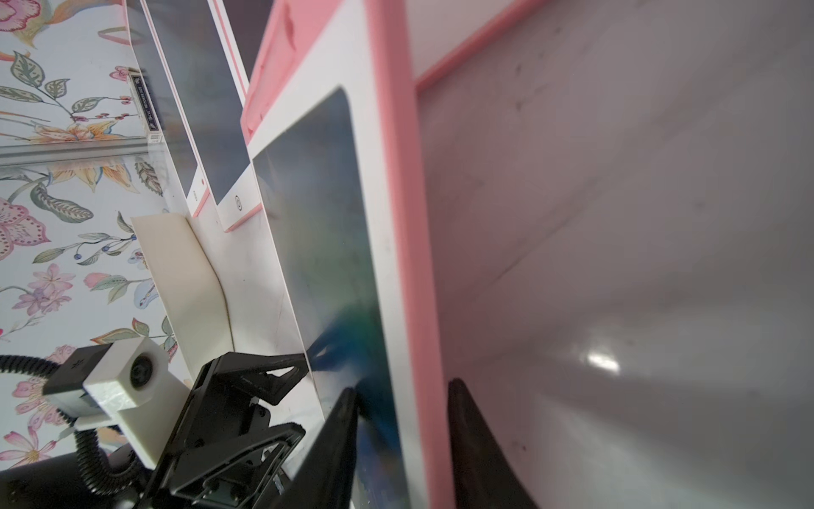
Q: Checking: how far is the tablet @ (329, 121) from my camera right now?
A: About 70 mm
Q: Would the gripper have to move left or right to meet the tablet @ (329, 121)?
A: Left
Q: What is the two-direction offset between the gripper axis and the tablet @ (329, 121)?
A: Left by 18 mm and up by 82 mm
